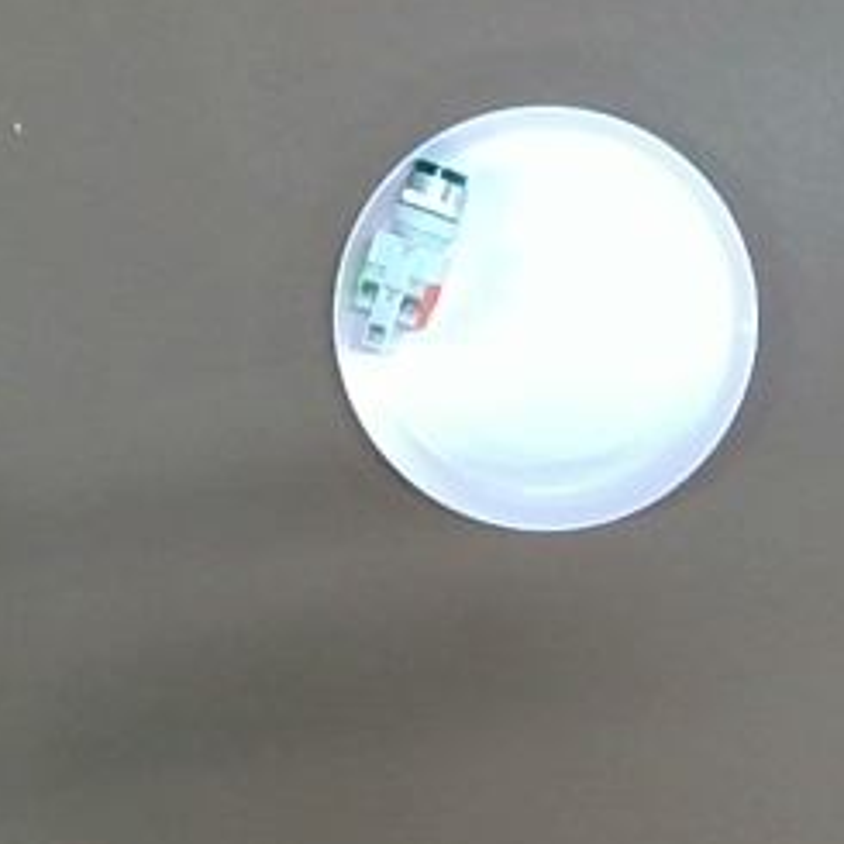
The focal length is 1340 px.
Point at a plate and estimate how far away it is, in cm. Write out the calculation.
Pixel: (573, 373)
Endpoints: (335, 318), (756, 318)
Size in pixels = 756 - 335 = 421 px
True size ≈ 18.2 cm
Depth = focal length × true size / size in pixels = 1340 × 18.2 / 421 = 57.9 cm
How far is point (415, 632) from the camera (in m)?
0.61
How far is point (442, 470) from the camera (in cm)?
59.5
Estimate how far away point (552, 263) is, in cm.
59.1
